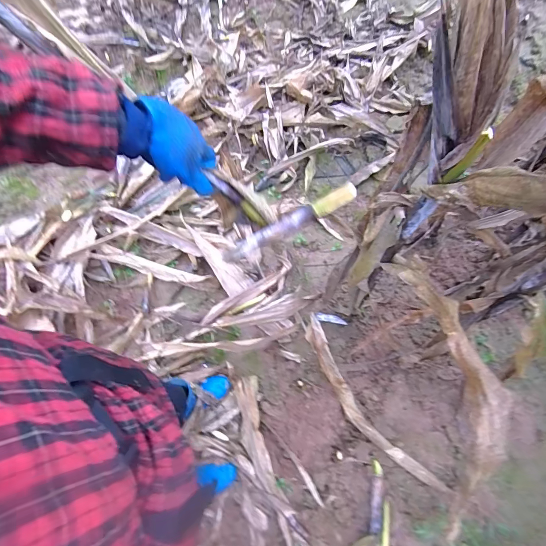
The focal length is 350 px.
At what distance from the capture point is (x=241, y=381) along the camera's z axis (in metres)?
1.159

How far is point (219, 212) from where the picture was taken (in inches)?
59.27

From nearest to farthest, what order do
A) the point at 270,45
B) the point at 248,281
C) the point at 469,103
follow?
the point at 469,103, the point at 248,281, the point at 270,45

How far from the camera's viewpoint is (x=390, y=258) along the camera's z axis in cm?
85.5

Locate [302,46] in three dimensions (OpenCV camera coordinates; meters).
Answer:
(0.176, -1.371, 2.095)

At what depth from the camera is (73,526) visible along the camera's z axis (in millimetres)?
171

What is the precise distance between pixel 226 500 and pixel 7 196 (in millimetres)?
1513

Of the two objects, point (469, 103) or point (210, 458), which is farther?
point (210, 458)

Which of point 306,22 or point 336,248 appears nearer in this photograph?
point 336,248

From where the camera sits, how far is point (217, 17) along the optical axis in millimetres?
2330

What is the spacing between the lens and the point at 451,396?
1.148m

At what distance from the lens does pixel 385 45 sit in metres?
2.100

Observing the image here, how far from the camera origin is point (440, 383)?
45.78 inches

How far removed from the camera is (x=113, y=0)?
78.72 inches

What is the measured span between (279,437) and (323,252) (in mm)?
756

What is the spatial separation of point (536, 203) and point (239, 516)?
105.7 centimetres

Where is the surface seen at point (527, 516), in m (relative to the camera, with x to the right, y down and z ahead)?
(0.756, 0.723, 1.028)

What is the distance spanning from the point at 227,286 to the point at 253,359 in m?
0.292

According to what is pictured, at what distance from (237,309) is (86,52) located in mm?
986

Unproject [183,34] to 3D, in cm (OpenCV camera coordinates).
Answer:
(-55.1, -146.1, 211.7)

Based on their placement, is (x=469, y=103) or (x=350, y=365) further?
(x=350, y=365)

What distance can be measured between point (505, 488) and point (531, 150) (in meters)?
1.036

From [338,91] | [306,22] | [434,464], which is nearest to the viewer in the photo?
[434,464]
